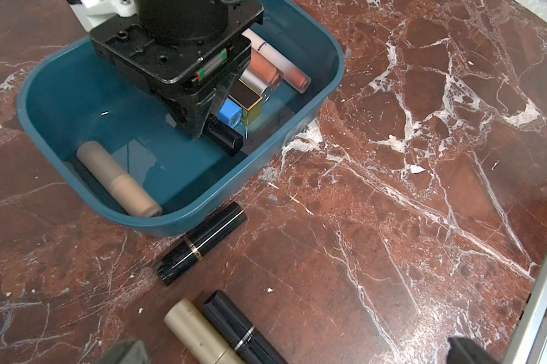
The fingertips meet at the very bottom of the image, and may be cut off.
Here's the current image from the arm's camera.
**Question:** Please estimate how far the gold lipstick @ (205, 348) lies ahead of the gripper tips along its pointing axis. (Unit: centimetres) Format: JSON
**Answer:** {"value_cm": 8.1}

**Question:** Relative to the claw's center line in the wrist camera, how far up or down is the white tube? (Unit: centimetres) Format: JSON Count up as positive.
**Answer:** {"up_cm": 5.8}

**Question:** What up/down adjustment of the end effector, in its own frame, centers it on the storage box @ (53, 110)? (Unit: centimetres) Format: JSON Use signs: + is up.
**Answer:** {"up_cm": 2.3}

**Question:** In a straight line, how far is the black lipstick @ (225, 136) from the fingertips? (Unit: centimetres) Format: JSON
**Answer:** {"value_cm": 21.8}

